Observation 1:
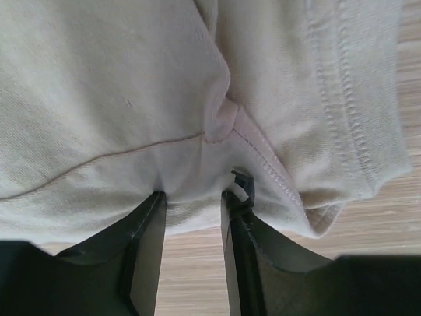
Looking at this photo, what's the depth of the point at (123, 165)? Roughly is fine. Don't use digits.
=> One hundred twenty-nine millimetres
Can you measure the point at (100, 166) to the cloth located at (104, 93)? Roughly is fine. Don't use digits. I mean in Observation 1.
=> Thirty-seven millimetres
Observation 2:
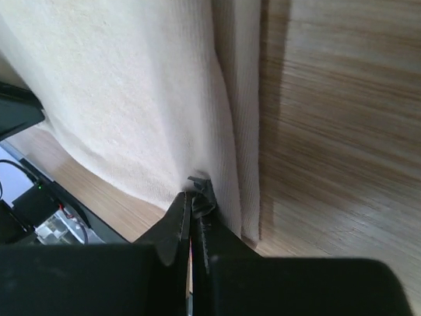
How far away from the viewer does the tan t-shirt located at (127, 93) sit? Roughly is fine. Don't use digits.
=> One hundred twenty-eight millimetres
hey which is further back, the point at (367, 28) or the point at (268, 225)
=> The point at (268, 225)
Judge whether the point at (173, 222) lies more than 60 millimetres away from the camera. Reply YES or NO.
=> YES
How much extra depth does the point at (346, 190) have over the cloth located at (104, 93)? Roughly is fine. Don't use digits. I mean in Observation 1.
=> Thirty-two millimetres
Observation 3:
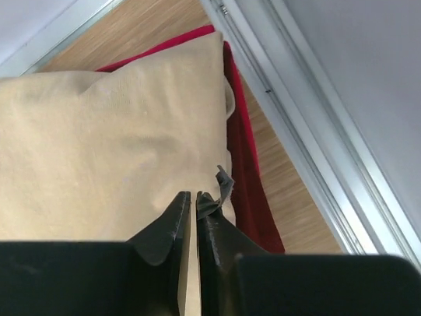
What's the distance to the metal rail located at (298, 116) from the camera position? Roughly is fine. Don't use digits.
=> Two hundred sixty-five millimetres
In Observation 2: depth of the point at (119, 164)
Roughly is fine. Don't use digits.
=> One hundred eighty-six millimetres
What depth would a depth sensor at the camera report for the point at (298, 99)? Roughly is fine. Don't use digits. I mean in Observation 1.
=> One hundred nine millimetres
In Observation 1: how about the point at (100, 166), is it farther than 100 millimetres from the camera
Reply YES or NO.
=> YES
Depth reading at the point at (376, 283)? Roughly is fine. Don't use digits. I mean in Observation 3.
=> Thirty-two millimetres
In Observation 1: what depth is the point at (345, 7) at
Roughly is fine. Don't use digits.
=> Eighty-eight millimetres
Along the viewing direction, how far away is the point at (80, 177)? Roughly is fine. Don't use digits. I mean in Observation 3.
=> Two hundred five millimetres
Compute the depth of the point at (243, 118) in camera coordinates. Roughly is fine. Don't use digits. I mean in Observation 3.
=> Two hundred thirty millimetres
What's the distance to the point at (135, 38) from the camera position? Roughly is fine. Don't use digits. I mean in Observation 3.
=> Two hundred sixty-two millimetres
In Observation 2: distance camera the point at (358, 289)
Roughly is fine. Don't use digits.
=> Thirty-two millimetres
